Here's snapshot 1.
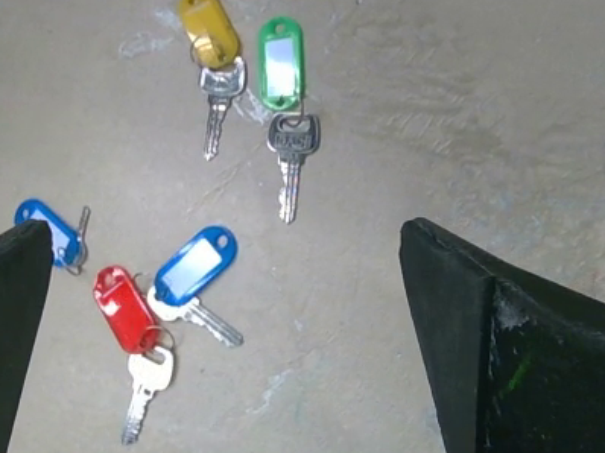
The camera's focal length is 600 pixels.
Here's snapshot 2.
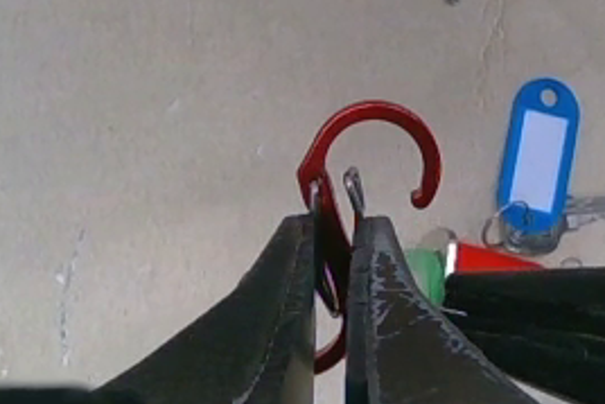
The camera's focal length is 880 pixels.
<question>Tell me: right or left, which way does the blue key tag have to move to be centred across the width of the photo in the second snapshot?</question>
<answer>Left.</answer>
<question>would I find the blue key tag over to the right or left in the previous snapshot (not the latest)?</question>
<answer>Left.</answer>
